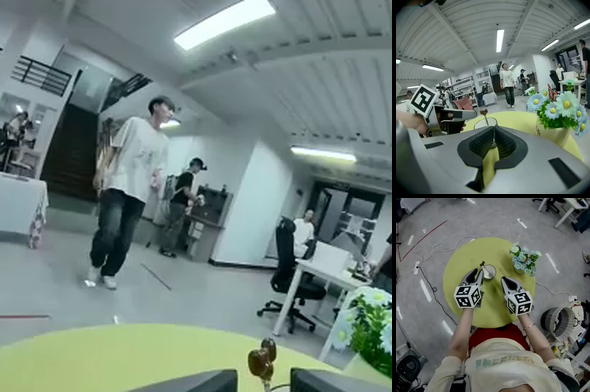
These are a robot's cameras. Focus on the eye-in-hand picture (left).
Input: Give me the direct distance from the surface at x=84, y=338 to the surface at x=209, y=221.
a) 2.0 meters
b) 3.9 meters
Output: b
Input: The surface at x=232, y=237 or the surface at x=185, y=163, which one's closer?
a) the surface at x=232, y=237
b) the surface at x=185, y=163
Output: a
Input: Does the surface at x=96, y=251 appear deeper in the image than the surface at x=84, y=338?
a) Yes
b) No
Output: a
Input: Guess how far the surface at x=209, y=221 is from the lens.
a) 1.0 meters
b) 2.0 meters
c) 4.1 meters
Output: c
Input: Can you tell how far the surface at x=79, y=357 is from the camera?
a) 0.2 meters
b) 0.1 meters
Output: a
Input: Find the distance between the surface at x=361, y=150 and the camera.
a) 3.3 meters
b) 0.9 meters
c) 1.7 meters
d) 6.4 meters
Output: a
